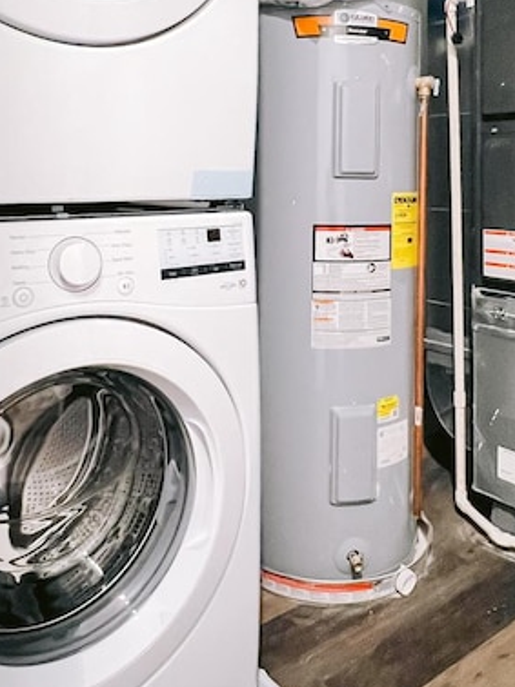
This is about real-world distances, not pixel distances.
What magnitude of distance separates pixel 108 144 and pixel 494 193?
100 cm

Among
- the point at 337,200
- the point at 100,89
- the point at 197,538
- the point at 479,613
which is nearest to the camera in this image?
the point at 100,89

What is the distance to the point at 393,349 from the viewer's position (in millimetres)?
1344

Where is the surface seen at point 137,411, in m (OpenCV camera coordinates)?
(-0.17, 0.08, 0.95)

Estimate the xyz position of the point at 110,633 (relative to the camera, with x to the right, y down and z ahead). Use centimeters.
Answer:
(-19, 34, 92)

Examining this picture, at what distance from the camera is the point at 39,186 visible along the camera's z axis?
2.35ft

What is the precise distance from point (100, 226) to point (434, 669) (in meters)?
1.00

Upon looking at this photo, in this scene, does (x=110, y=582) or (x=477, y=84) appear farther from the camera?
(x=477, y=84)

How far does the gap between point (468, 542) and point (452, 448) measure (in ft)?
1.14

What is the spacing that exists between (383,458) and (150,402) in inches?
25.1

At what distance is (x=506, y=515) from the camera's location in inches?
64.6

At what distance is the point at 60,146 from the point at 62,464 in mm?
469

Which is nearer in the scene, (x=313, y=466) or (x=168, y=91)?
(x=168, y=91)

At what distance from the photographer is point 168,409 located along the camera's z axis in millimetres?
910

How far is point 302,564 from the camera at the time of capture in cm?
145

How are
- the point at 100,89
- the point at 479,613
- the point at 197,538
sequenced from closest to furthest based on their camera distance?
the point at 100,89, the point at 197,538, the point at 479,613

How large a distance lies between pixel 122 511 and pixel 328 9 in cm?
93

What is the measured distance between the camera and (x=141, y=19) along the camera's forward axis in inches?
28.2

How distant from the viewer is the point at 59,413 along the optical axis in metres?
0.94

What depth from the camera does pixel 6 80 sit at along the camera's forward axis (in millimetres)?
659

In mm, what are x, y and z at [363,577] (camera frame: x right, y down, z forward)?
(212, 439, 1445)

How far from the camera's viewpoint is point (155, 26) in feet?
2.39

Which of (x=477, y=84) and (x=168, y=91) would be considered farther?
(x=477, y=84)
